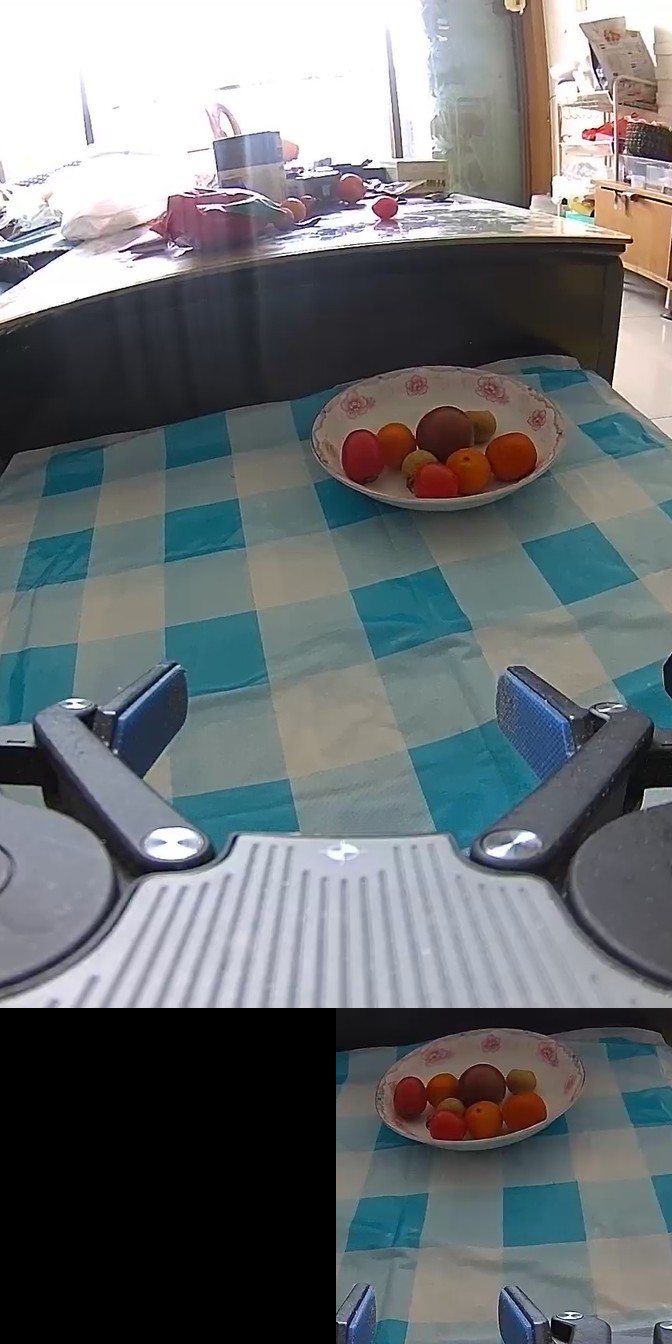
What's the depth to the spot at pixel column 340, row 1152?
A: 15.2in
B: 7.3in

A: 15.2in

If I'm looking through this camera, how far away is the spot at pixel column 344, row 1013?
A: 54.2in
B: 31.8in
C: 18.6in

C: 18.6in

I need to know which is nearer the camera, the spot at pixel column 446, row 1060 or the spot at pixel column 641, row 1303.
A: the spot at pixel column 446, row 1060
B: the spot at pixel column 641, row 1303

B: the spot at pixel column 641, row 1303

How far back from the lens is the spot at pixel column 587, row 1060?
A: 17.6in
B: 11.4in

A: 17.6in

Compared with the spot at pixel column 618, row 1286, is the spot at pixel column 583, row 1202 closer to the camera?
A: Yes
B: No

B: No

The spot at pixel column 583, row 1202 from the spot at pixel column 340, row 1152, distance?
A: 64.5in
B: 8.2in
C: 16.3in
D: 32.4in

B: 8.2in

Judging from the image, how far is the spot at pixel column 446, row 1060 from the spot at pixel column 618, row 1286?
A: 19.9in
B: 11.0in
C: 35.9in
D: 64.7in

B: 11.0in

